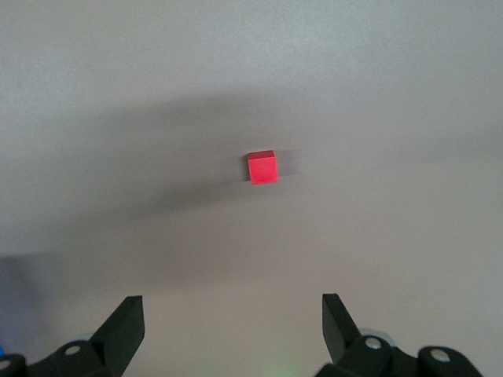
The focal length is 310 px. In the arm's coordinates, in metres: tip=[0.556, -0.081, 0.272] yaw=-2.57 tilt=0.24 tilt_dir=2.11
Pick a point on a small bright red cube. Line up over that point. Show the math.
Small bright red cube: pixel (261, 162)
Spot straight below the gripper: (244, 163)
Error right in the picture ~ 0.022 m
Error up in the picture ~ 0.008 m
Picture right, in the arm's axes = (cos(yaw), sin(yaw)) = (cos(-2.57), sin(-2.57)) = (-0.841, -0.541)
Picture up, in the arm's axes = (-sin(yaw), cos(yaw)) = (0.541, -0.841)
Move = error right * picture right + error up * picture up = 0.022 * (-0.841, -0.541) + 0.008 * (0.541, -0.841) = (-0.014, -0.019) m
New position = tip + move = (0.556, -0.081) + (-0.014, -0.019) = (0.542, -0.100) m
Distance to move = sqrt((-0.014)**2 + (-0.019)**2) = 0.024 m
Lined up to begin with (within 0.02 m)? 0.024 >= 0.02, so no
